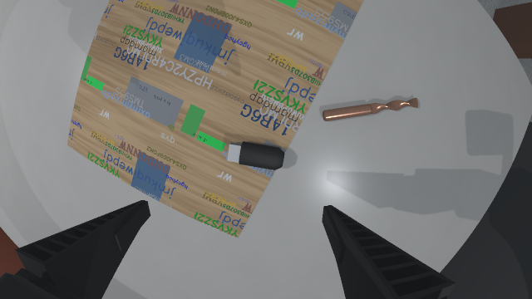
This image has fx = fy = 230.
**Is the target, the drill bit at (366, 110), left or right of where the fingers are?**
Right

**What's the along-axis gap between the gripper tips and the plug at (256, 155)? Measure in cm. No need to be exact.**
About 11 cm

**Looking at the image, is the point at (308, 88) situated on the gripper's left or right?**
Right

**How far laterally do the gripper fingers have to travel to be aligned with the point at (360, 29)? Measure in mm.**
110 mm right

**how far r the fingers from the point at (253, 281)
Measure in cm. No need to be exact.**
About 23 cm

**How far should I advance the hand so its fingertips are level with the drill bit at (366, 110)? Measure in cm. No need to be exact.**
About 12 cm

